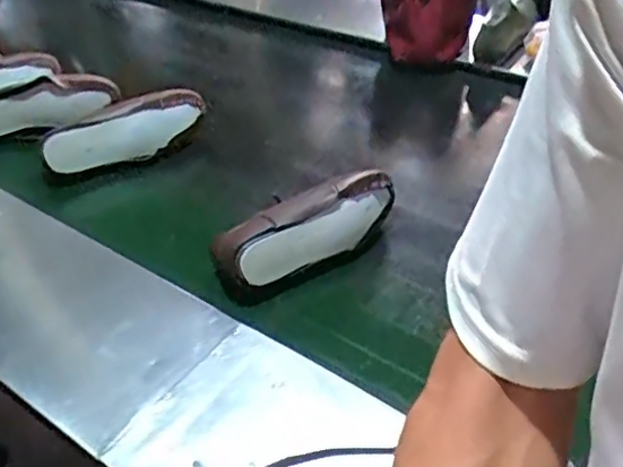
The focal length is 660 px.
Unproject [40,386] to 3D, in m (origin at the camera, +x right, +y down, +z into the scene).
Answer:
(-0.300, 0.169, 0.719)

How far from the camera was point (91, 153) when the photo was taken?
3.488 feet

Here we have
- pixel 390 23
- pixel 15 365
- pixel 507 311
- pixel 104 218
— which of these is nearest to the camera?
pixel 507 311

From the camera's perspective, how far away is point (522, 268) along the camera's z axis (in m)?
0.338

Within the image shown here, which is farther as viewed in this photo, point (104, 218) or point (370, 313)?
point (104, 218)

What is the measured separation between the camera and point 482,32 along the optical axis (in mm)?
1337

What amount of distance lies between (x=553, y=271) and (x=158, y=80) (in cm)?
127.5

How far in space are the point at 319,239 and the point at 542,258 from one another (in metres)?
0.556

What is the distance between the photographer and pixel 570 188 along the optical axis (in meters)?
0.308

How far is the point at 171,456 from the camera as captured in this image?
641 mm

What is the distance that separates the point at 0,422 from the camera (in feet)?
3.577

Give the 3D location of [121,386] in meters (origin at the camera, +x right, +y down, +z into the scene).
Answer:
(-0.212, 0.171, 0.728)

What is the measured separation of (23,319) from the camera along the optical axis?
795 millimetres

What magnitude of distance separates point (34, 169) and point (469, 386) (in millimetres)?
992

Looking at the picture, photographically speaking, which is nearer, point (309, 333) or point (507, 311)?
point (507, 311)

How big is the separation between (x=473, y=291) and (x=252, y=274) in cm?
47.8

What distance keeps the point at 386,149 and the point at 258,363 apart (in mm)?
631

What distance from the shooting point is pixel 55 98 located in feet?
3.741

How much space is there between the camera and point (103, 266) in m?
0.859

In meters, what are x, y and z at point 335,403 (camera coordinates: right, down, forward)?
(0.025, 0.181, 0.698)

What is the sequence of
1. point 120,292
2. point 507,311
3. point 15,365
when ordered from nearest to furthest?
point 507,311, point 15,365, point 120,292

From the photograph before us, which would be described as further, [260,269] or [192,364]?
[260,269]

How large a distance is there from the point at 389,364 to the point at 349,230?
0.205 m
